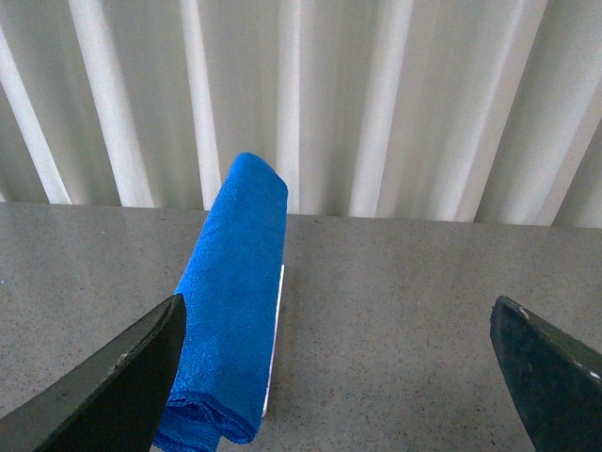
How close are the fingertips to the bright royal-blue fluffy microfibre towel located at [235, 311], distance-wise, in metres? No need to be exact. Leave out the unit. 0.20
